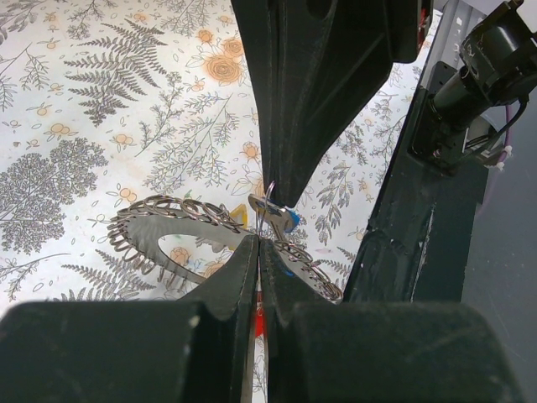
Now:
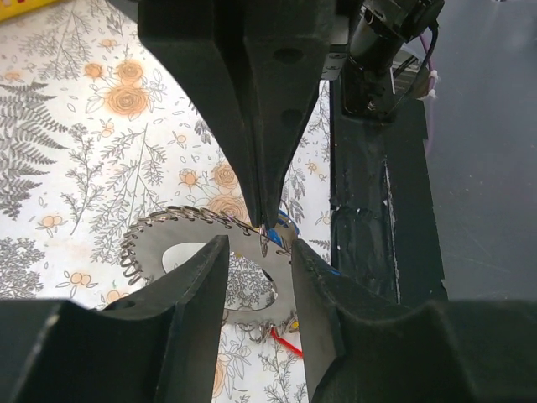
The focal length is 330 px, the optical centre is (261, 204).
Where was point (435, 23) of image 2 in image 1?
[526, 98]
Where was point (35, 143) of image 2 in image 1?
[136, 74]
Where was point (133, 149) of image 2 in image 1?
[213, 109]
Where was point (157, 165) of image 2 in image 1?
[227, 130]
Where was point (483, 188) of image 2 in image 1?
[523, 271]
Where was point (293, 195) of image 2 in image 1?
[337, 202]
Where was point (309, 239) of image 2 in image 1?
[337, 246]
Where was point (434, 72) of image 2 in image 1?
[508, 148]
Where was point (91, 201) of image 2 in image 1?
[161, 136]
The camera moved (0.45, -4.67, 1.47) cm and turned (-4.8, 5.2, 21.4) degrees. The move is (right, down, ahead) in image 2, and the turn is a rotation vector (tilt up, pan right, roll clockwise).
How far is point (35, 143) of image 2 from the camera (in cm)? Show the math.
In image 1: (136, 74)
Lens distortion: small
Without the rotation = (136, 74) rotated by (4.8, -5.2, -21.4) degrees = (48, 100)
Disparity in y = 100 - 143 = -43 px
Pixels from centre = 100 - 204 = -104 px
Depth = (focal length * move down - pixels from centre * move ahead) / disparity = (330 * (-4.67) - (-104) * 1.47) / (-43) = (-1541.1 - (-152.88)) / (-43) = -1388.22 / (-43) = 32.3 cm
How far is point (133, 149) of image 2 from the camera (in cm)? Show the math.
In image 1: (213, 109)
Lens distortion: small
Without the rotation = (213, 109) rotated by (4.8, -5.2, -21.4) degrees = (142, 108)
Disparity in y = 108 - 149 = -41 px
Pixels from centre = 108 - 204 = -96 px
Depth = (focal length * move down - pixels from centre * move ahead) / disparity = (330 * (-4.67) - (-96) * 1.47) / (-41) = (-1541.1 - (-141.12)) / (-41) = -1399.98 / (-41) = 34.1 cm
